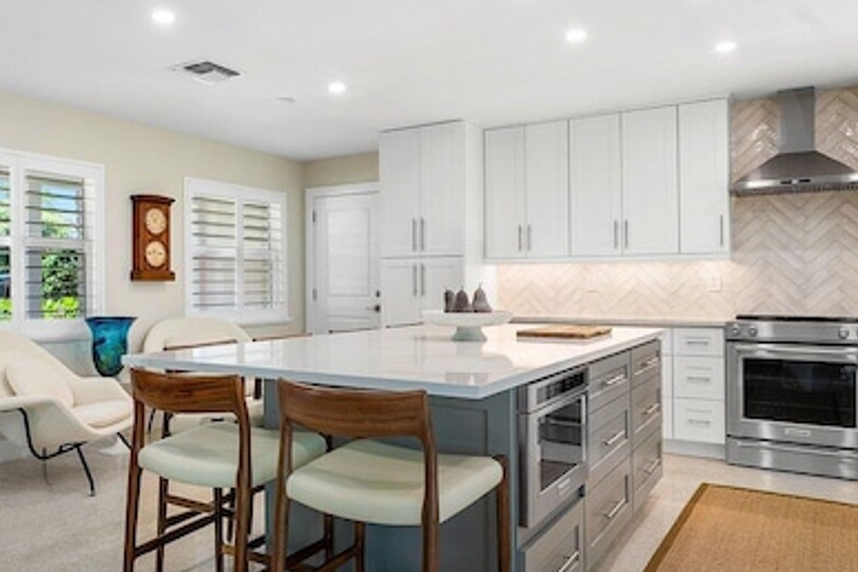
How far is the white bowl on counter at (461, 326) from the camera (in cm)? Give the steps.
Edge pixels: (423, 321), (509, 322)
Actual size ≈ 36.0 cm
Apparent size = √((509 - 423)² + (322 - 321)²) = 86 px
Focal length ≈ 710 px
Depth = focal length · actual size / apparent size = 710 · 36.0 / 86 = 297.2 cm
